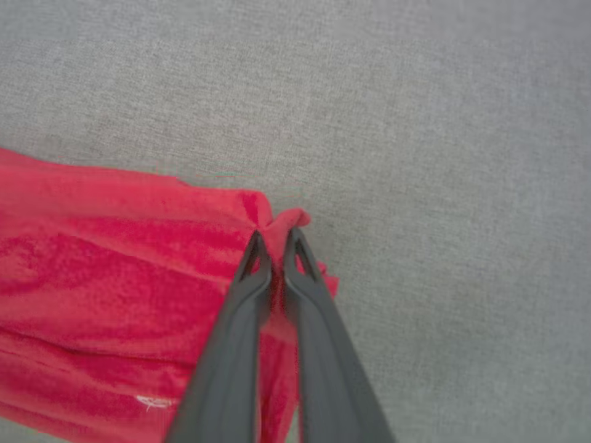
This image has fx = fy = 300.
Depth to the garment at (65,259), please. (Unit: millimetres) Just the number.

166

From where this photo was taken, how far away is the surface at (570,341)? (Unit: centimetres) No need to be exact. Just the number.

19

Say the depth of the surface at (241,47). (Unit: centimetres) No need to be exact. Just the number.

19

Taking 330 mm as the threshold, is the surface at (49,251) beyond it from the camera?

No

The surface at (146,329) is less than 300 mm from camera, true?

Yes

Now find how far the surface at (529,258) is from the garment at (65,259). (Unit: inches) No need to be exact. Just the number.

11

